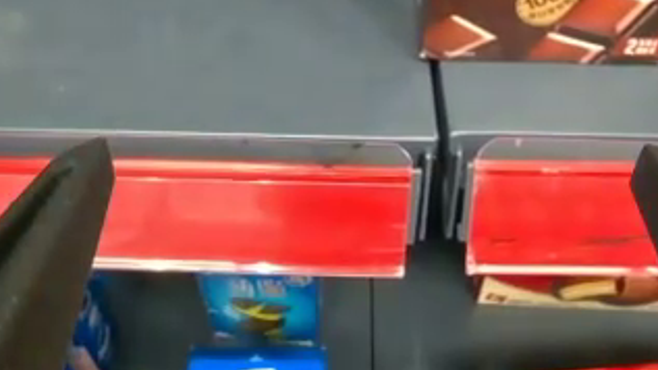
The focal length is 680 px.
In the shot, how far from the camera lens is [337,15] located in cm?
26.6

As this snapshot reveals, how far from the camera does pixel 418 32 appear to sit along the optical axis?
0.250m

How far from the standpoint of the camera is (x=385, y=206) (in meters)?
0.236

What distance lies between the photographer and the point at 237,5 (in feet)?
0.890

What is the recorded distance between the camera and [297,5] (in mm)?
270

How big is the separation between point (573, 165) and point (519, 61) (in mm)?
44

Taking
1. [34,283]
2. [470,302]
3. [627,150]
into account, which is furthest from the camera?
[470,302]

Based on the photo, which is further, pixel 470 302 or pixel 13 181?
pixel 470 302

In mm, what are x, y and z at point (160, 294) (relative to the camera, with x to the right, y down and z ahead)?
(-144, 93, 580)

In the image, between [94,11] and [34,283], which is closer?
[34,283]

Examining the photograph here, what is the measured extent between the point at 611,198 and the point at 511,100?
0.157 feet

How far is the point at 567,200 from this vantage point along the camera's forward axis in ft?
0.768

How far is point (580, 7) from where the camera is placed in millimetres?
231

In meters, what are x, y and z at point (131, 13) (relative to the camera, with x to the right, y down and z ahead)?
(-0.079, -0.068, 0.270)

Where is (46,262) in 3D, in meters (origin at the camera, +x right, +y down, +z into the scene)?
(-0.038, 0.011, 0.092)

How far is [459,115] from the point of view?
0.231 m

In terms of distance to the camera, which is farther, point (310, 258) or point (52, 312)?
point (310, 258)

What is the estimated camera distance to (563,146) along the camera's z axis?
22.6cm

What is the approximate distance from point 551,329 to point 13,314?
1.762ft

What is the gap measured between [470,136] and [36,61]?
0.163 metres

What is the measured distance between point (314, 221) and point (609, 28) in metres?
0.123

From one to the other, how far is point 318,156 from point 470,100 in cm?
5.6

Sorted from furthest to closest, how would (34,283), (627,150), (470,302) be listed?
(470,302) → (627,150) → (34,283)
